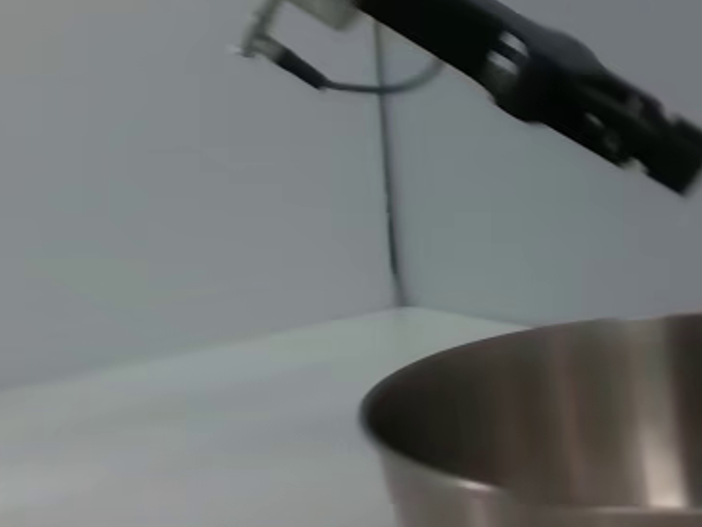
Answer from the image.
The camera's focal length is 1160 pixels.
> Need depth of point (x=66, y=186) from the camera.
approx. 0.874 meters
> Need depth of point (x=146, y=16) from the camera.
approx. 0.893 meters
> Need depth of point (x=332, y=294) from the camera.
approx. 1.006 meters
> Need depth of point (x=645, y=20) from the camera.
approx. 0.768 meters
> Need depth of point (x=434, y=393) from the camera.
approx. 0.433 meters
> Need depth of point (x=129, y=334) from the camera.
approx. 0.913 meters
